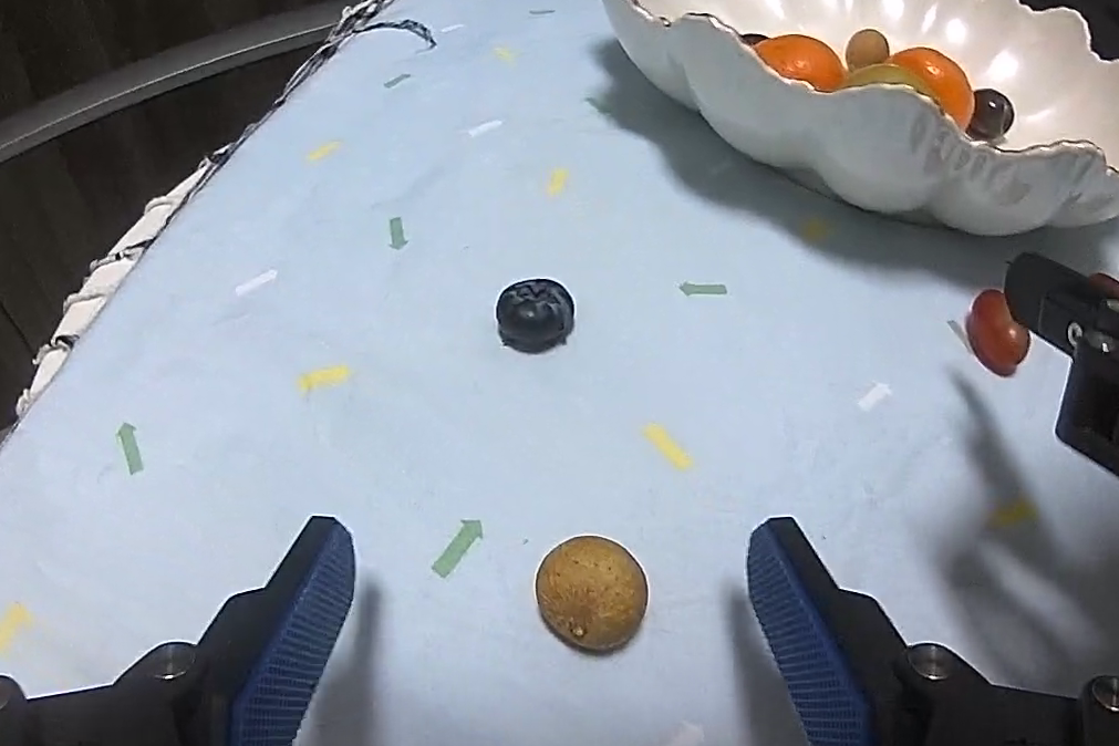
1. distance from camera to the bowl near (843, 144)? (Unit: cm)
The bowl near (843, 144) is at a depth of 18.9 cm.
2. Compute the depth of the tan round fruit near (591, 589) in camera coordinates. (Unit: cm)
Relative to the camera, the tan round fruit near (591, 589) sits at a depth of 12.6 cm.
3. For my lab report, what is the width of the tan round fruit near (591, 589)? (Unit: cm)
A grasp on the tan round fruit near (591, 589) requires a jaw opening of about 2.2 cm.
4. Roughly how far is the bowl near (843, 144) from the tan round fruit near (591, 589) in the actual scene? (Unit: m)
Measured point to point, the bowl near (843, 144) and the tan round fruit near (591, 589) are 0.152 m apart.
